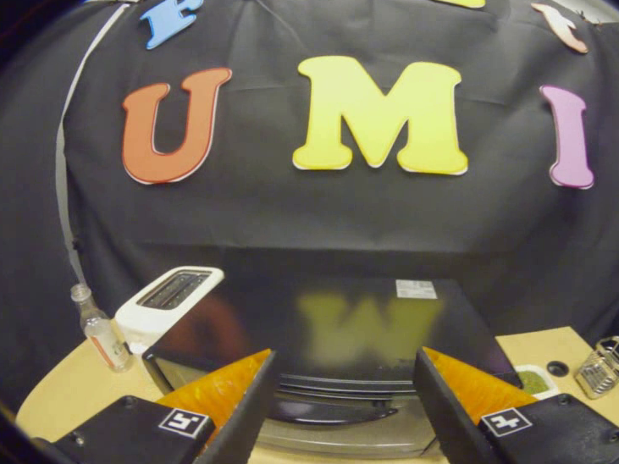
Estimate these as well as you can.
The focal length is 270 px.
Input: What is the distance between the camera and the toaster oven at (333, 338), in cm?
Output: 22.2 centimetres.
Input: Let me know the depth of the white slot toaster at (168, 305). (in cm)
Output: 34.0 centimetres.
Input: Tell me which of the surface at (141, 209) and the surface at (450, 159) is more distant from the lens.
Output: The surface at (141, 209).
Input: I'm trying to tell which is farther from the camera, the surface at (152, 328) or the surface at (284, 137).
Output: The surface at (284, 137).
Input: Depth to the surface at (169, 95), please. (in cm)
Output: 50.8 centimetres.
Input: Need depth of the surface at (433, 250) from the camera. (in cm)
Output: 50.9 centimetres.
